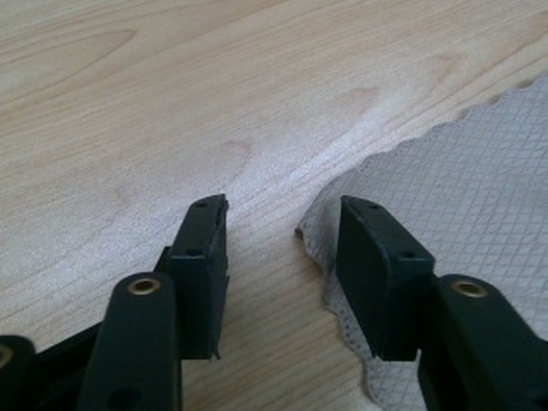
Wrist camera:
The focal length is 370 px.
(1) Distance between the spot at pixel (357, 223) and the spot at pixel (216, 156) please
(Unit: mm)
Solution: approximately 57 mm
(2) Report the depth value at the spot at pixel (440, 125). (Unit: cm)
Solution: approximately 13.3 cm
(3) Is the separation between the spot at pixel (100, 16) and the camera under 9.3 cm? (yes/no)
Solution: no
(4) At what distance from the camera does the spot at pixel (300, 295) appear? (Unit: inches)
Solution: approximately 4.3 in
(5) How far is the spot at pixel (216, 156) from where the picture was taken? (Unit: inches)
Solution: approximately 4.8 in
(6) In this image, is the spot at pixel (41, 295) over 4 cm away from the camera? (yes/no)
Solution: yes
